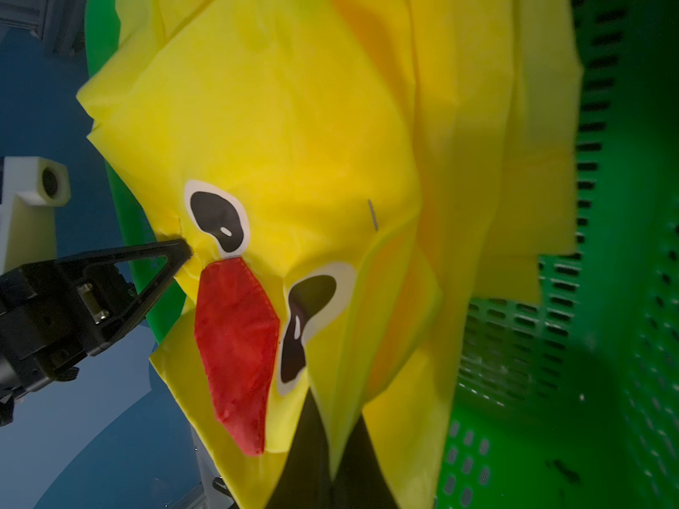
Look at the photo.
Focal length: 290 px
the spot at pixel (279, 182) further than 60 millimetres from cam
(yes/no)

yes

Estimate the camera's range to the spot at pixel (318, 79).

90 millimetres

Is it the spot at pixel (284, 149) or the spot at pixel (506, 436) that's closer to the camera?

the spot at pixel (284, 149)

Checking: how far is the spot at pixel (200, 392) from my camera right now?

174 millimetres

What is the distance between the camera and the spot at pixel (501, 465)?

139 millimetres

Range to the spot at pixel (576, 199)?

112 millimetres

How distant is the spot at pixel (200, 392) from the spot at pixel (506, 436)?

169 millimetres

What's the 3D distance the spot at pixel (501, 465) to the spot at pixel (318, 79)?

170 millimetres

